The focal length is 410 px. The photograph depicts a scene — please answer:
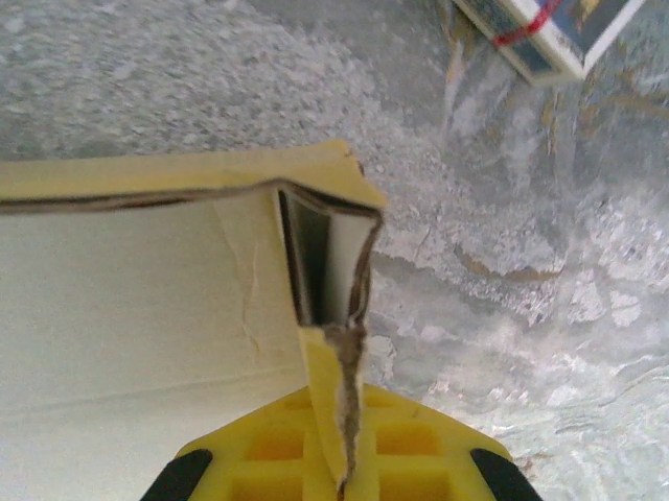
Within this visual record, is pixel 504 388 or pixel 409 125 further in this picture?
pixel 504 388

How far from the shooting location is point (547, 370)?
14.5 centimetres

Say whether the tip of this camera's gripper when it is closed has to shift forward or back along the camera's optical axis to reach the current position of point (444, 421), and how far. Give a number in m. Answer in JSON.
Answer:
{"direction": "back", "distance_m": 0.021}

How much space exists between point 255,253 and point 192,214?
2.0 cm

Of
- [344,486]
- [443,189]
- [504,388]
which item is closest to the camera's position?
[344,486]

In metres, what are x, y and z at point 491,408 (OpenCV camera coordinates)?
(0.056, 0.057, 0.146)

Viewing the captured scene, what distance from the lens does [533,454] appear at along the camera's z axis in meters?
0.156

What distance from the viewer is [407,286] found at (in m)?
0.125

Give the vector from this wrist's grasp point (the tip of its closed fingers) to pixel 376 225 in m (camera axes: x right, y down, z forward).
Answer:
(0.011, -0.043, 0.025)

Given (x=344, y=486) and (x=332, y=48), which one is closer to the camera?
(x=344, y=486)

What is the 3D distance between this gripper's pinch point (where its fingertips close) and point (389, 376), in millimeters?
44

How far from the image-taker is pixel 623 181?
12.9cm

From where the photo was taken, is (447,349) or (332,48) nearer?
(332,48)

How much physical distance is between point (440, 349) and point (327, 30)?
0.329ft

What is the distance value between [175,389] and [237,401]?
2.0cm

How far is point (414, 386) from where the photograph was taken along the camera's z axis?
13.7 centimetres

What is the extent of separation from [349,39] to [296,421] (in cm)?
9.0

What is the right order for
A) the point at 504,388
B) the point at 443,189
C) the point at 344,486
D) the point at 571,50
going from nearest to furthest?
the point at 344,486, the point at 571,50, the point at 443,189, the point at 504,388

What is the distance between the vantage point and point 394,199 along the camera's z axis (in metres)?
0.117

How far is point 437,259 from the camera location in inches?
4.91

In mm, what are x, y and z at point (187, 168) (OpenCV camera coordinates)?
(-39, -22, 106)

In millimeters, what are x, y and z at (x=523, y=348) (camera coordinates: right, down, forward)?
(65, 34, 140)

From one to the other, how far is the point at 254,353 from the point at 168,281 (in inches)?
1.37

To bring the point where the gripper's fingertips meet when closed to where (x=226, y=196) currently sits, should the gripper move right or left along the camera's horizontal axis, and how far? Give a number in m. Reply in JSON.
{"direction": "left", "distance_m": 0.031}

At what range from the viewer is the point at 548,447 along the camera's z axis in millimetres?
157

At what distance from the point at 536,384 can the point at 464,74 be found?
0.360ft

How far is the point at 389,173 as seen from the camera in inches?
4.50
